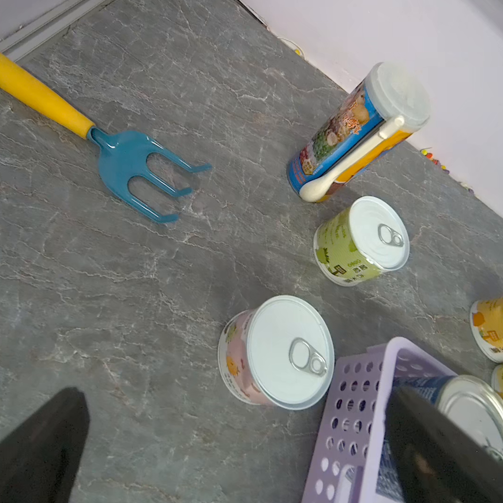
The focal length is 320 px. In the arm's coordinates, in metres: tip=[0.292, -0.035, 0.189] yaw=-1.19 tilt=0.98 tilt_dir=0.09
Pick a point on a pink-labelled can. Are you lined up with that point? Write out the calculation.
Pink-labelled can: pixel (275, 347)
Where the gripper would land if lowered straight down: (139, 394)
Gap right in the picture: about 0.087 m
Gap up in the picture: about 0.030 m
Picture right, in the arm's axes = (cos(yaw), sin(yaw)) = (cos(-1.19), sin(-1.19)) = (0.372, -0.928)
Picture up, in the arm's axes = (-sin(yaw), cos(yaw)) = (0.928, 0.372)
Move = gap right * picture right + gap up * picture up = 0.087 * (0.372, -0.928) + 0.030 * (0.928, 0.372) = (0.060, -0.070) m
New position = tip + move = (0.292, -0.035) + (0.060, -0.070) = (0.352, -0.105) m
Length of the move = sqrt(0.060^2 + (-0.070)^2) = 0.092 m
Lined up (within 0.02 m)? 0.092 >= 0.02, so no
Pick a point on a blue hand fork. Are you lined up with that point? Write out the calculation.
Blue hand fork: pixel (125, 149)
Where the gripper would land if lowered straight down: (139, 394)
Gap right in the picture: about -0.039 m
Gap up in the picture: about 0.198 m
Picture right, in the arm's axes = (cos(yaw), sin(yaw)) = (cos(-1.19), sin(-1.19)) = (0.372, -0.928)
Picture up, in the arm's axes = (-sin(yaw), cos(yaw)) = (0.928, 0.372)
Move = gap right * picture right + gap up * picture up = -0.039 * (0.372, -0.928) + 0.198 * (0.928, 0.372) = (0.169, 0.110) m
New position = tip + move = (0.292, -0.035) + (0.169, 0.110) = (0.461, 0.075) m
Length of the move = sqrt(0.169^2 + 0.110^2) = 0.202 m
Lined up (within 0.02 m)? 0.202 >= 0.02, so no
